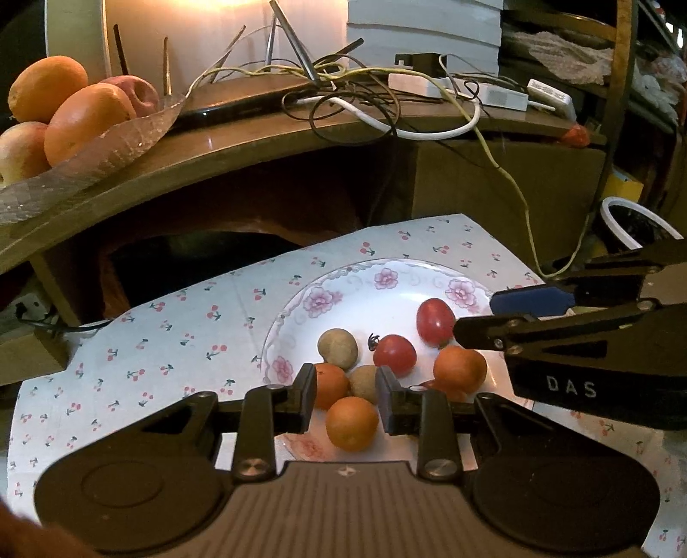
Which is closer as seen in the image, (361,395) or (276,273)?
(361,395)

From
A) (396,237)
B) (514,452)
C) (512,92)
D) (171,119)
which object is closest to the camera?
(514,452)

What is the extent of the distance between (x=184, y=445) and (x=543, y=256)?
0.575 m

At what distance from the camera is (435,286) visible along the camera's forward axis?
0.828ft

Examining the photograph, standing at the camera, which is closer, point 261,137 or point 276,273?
point 261,137

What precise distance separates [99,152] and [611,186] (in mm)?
967

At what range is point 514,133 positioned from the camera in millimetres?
344

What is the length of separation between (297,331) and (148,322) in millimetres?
158

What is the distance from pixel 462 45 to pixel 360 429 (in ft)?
2.504

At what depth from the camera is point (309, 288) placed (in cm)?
24.1

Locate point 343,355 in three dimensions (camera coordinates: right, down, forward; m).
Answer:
(-0.002, 0.038, 0.208)

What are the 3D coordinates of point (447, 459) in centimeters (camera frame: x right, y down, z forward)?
(2.3, 3.6, 6.3)

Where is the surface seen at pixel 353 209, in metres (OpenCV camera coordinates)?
(0.010, -0.117, 0.416)

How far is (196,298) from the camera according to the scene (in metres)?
0.283

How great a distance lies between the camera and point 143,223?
0.986 ft

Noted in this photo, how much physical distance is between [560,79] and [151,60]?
2.554 feet

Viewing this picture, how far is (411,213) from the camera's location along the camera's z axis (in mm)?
360

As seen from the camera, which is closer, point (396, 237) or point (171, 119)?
point (171, 119)

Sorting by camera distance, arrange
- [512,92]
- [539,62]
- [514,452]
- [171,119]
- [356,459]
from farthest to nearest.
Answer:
[539,62]
[512,92]
[171,119]
[356,459]
[514,452]

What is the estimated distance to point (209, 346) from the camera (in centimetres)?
24.7

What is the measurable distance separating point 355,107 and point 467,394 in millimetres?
258

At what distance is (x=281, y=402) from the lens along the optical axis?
10.6cm

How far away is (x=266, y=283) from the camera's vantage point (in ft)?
0.966
